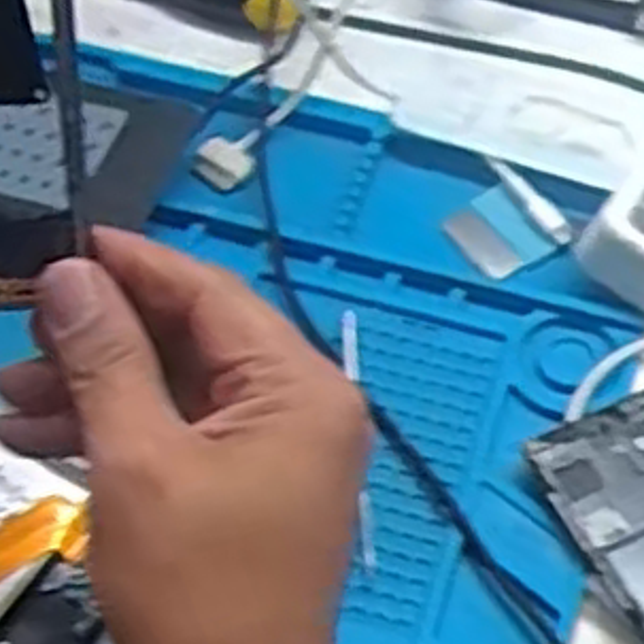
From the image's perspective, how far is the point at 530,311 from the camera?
1.765 feet

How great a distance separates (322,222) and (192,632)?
26.9 cm

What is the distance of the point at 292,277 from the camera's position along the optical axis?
55.4 cm

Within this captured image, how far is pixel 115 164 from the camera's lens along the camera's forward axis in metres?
0.584

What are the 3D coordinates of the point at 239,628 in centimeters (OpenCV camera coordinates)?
(-2.0, 7.5, 32.6)

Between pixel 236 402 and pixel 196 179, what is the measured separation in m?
0.249

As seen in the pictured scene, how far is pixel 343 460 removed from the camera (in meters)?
0.350

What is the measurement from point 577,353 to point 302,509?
0.222m

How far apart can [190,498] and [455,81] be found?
0.319 m

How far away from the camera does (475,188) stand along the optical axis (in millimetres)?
574

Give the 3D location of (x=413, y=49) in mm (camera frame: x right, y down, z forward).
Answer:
(43, -126, 639)

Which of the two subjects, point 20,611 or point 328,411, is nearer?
point 328,411

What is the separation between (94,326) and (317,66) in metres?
0.257

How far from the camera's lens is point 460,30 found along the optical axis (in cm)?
64.5

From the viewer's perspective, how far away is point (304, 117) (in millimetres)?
597

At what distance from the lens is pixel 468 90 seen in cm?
59.8

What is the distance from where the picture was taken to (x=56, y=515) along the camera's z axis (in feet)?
1.556

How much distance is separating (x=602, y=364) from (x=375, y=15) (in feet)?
0.747

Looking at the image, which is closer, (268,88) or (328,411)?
(328,411)

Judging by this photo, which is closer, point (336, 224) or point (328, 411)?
point (328, 411)

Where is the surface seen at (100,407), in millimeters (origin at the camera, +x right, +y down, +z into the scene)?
(-58, 22, 352)

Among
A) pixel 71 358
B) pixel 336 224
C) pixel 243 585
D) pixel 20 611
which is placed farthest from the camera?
pixel 336 224

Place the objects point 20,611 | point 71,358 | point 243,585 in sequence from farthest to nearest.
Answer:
point 20,611
point 71,358
point 243,585
